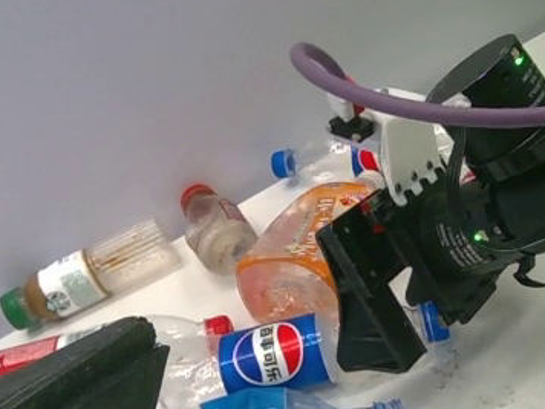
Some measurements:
If the camera had to dodge the bottle at <126, 261>, which way should it dodge, right or left?
=> right
If a crop mistakenly cut the bottle at <126, 261> out of the photo, which half was kept, left or right?
=> right
